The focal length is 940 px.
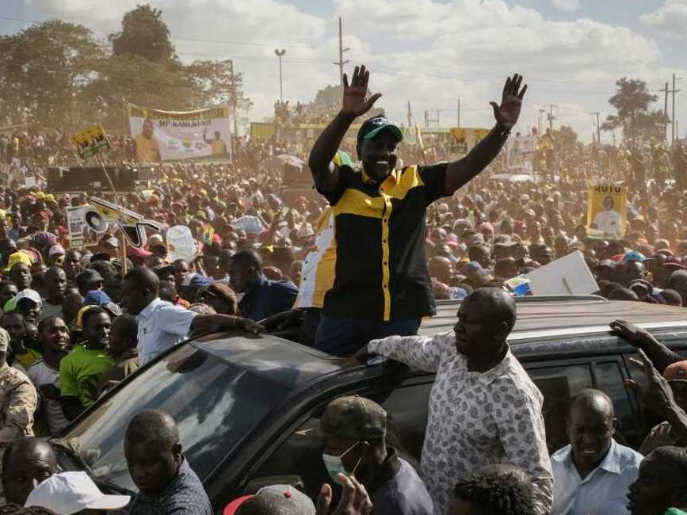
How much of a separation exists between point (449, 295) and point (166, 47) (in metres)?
60.3

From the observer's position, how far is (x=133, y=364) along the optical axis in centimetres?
563

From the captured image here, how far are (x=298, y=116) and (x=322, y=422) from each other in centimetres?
4265

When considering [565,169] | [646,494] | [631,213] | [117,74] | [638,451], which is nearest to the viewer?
[646,494]

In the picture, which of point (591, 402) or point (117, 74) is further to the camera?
point (117, 74)

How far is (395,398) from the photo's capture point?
11.4 ft

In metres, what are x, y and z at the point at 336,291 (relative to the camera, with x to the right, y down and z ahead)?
(-0.03, 0.15, 4.15)

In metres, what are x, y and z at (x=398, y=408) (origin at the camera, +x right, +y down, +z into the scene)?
(0.20, 0.56, 3.48)

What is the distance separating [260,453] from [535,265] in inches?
279

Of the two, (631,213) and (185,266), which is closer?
(185,266)

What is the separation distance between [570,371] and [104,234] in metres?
9.84

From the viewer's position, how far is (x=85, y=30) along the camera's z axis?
2239 inches

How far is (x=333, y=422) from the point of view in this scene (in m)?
2.98

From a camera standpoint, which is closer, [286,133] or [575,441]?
[575,441]

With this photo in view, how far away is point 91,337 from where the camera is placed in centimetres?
590

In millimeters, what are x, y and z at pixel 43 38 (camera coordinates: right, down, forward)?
(-17414, -12706, 53789)

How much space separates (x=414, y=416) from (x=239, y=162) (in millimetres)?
34152

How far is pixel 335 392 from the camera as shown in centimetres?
330

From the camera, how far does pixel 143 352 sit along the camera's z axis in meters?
5.24

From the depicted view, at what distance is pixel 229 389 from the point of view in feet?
11.7

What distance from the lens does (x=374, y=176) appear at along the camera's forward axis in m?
4.11

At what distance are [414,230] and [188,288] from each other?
5.10 metres

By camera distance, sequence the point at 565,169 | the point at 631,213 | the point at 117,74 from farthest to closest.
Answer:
the point at 117,74, the point at 565,169, the point at 631,213
